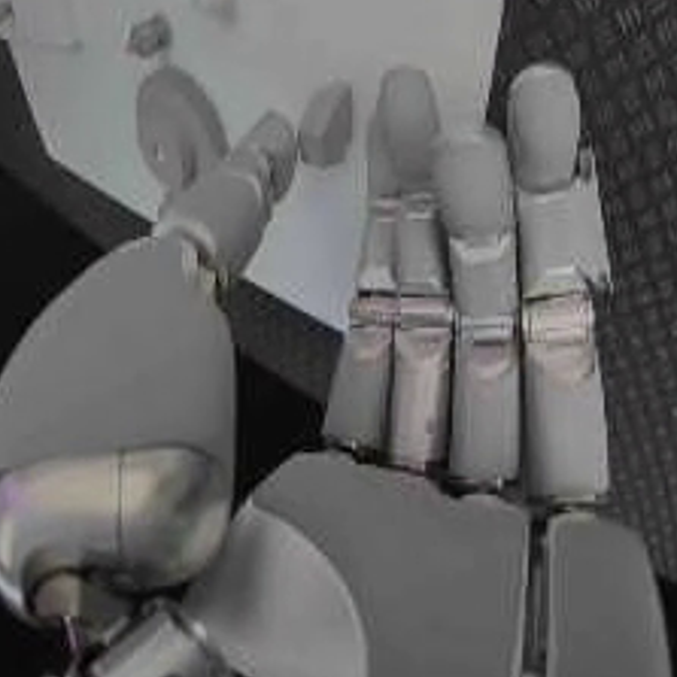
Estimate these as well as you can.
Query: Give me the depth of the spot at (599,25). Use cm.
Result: I'd say 9.2 cm.
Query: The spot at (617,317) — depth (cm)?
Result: About 15.1 cm.
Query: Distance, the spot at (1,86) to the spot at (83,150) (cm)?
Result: They're about 21.0 cm apart.
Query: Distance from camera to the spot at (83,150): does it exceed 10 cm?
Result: Yes.
